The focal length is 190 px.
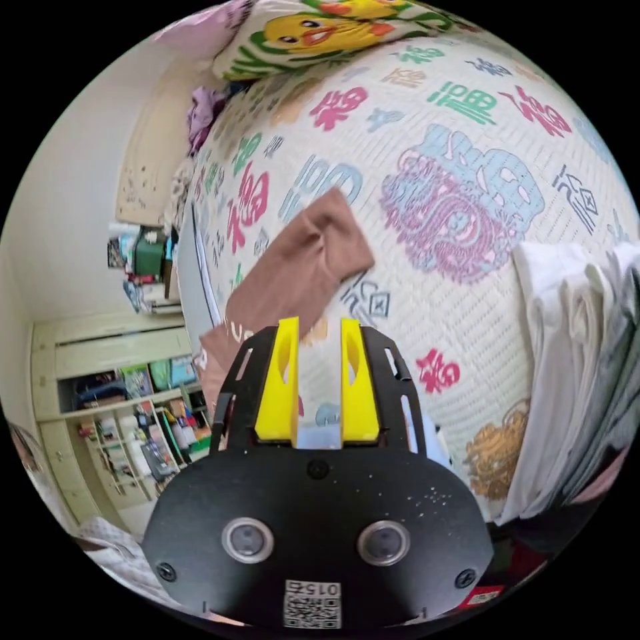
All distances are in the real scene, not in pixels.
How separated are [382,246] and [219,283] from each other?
0.447 meters

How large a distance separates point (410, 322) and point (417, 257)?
0.063m

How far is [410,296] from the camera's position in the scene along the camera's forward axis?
6.65 inches

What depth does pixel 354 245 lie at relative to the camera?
19.6 centimetres

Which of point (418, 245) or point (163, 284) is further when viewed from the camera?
point (163, 284)

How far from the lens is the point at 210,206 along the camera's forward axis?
0.517 m

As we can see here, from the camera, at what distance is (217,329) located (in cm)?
49.3

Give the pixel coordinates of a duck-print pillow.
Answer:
(313,33)

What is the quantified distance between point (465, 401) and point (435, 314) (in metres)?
0.091

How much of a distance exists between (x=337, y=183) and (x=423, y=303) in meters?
0.183

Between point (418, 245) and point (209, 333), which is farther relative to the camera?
point (209, 333)

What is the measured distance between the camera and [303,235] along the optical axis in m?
0.226

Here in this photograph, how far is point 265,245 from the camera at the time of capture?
0.304m

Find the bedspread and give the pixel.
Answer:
(467, 167)

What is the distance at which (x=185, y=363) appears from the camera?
79.35 inches

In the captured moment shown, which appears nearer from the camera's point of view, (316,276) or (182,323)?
(316,276)

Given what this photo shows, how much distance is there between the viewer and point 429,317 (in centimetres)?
15.9

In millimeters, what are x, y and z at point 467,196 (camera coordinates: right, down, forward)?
(136, -120, 116)

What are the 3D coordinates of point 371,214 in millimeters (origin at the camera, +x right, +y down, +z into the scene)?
(55, -123, 181)

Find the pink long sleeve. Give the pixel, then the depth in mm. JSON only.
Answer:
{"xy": [300, 273], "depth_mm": 251}
